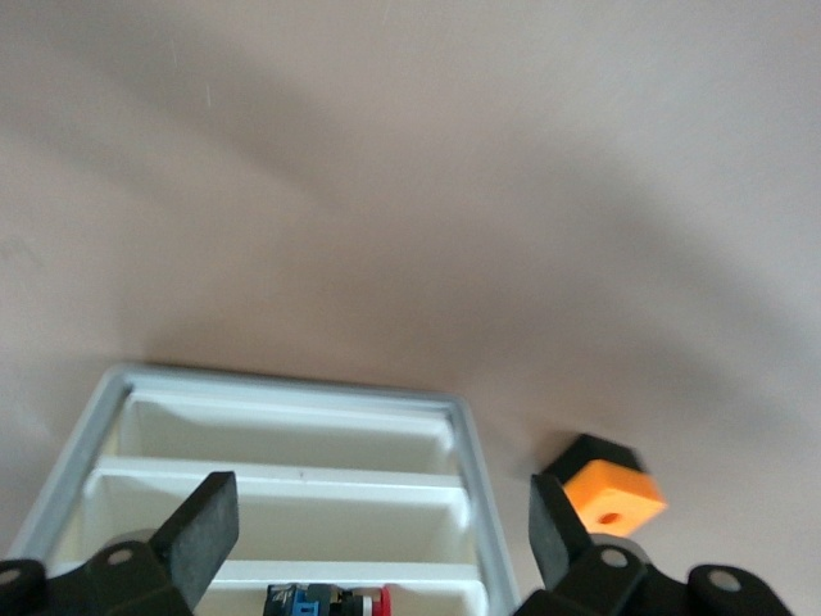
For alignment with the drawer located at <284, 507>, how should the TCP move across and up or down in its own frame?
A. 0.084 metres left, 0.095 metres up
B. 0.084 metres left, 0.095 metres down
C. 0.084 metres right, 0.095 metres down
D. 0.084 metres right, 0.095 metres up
B.
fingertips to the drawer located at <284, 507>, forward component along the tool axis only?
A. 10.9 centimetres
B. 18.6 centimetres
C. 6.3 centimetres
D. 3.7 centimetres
B.
